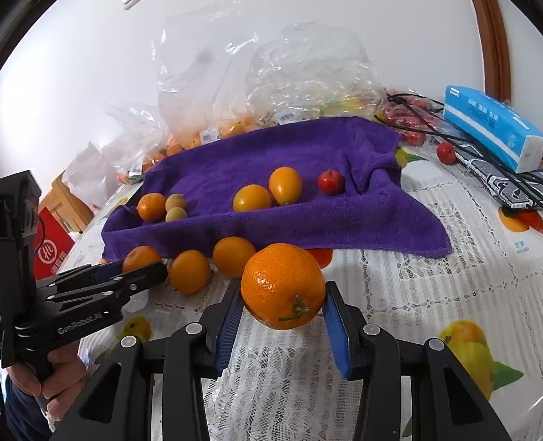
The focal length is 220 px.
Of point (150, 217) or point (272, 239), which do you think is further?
point (150, 217)

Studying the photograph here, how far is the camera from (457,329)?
8.8 centimetres

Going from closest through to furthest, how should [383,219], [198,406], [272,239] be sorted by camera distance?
[198,406] → [383,219] → [272,239]

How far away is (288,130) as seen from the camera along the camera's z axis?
31.2cm

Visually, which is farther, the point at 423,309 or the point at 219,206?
the point at 219,206

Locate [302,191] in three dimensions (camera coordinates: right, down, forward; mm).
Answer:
(31, -29, 226)

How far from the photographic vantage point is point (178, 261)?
16.7 cm

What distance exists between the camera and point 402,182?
201 millimetres

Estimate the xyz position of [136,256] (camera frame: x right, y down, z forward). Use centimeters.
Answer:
(-11.9, 3.0, 17.0)

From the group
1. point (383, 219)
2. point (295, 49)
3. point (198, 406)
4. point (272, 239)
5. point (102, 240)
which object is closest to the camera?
point (198, 406)

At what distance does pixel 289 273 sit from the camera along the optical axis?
3.75 inches

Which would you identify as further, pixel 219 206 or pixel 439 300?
pixel 219 206

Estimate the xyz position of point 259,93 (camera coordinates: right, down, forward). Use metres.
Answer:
(-0.022, -0.207, 0.322)

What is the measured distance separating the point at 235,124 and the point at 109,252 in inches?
11.98

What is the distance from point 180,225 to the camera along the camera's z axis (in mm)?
187

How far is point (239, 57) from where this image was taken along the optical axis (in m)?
0.267

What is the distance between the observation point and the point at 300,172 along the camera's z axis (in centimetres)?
25.7

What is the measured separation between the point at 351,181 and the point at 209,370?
19.6 centimetres

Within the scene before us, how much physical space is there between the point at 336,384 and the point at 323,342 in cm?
2.8

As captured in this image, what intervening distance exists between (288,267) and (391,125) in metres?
0.266

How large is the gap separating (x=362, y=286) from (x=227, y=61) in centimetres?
33.9

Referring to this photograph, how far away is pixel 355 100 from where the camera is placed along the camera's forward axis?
265 mm

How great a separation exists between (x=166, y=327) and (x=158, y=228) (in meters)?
0.092
